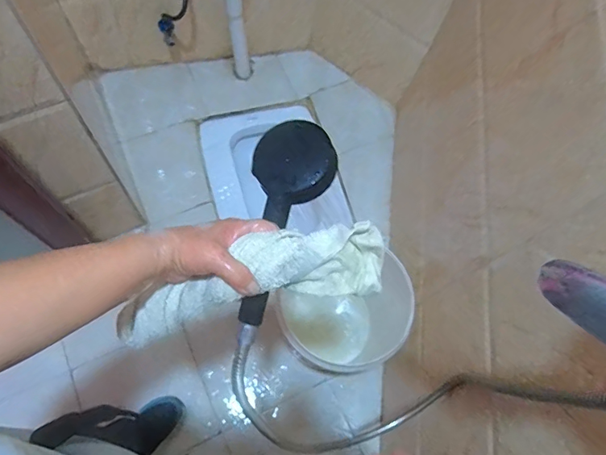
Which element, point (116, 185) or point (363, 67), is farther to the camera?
point (363, 67)

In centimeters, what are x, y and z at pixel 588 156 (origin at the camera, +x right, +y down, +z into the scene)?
(31.5, -7.8, 52.3)

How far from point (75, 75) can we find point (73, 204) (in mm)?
540

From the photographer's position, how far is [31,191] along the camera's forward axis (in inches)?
32.50

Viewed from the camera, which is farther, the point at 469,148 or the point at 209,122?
the point at 209,122

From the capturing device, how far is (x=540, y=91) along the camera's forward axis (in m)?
0.642

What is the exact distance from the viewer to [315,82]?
150.0 centimetres

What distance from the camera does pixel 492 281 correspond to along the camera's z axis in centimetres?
70.6

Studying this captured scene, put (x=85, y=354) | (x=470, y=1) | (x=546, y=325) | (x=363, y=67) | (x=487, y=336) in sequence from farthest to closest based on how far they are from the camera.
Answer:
(x=363, y=67) > (x=85, y=354) > (x=470, y=1) > (x=487, y=336) > (x=546, y=325)

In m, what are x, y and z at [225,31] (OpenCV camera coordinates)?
(-0.239, -0.600, 1.382)

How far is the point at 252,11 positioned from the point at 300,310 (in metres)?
0.876

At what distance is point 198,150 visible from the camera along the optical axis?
1.434 m

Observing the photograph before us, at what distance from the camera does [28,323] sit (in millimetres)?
339

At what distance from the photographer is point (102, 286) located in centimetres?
37.4

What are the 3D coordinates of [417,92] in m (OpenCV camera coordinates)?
(0.322, -0.380, 1.303)

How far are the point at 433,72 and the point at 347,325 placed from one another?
69.7cm

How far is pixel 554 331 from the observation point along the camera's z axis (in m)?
0.536

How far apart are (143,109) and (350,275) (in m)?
1.288

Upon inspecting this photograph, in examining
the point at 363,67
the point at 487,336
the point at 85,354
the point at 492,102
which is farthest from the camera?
the point at 363,67

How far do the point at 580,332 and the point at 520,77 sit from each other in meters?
0.392

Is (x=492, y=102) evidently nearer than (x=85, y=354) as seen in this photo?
Yes

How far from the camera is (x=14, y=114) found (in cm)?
72.3

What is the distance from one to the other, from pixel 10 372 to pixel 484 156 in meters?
1.147
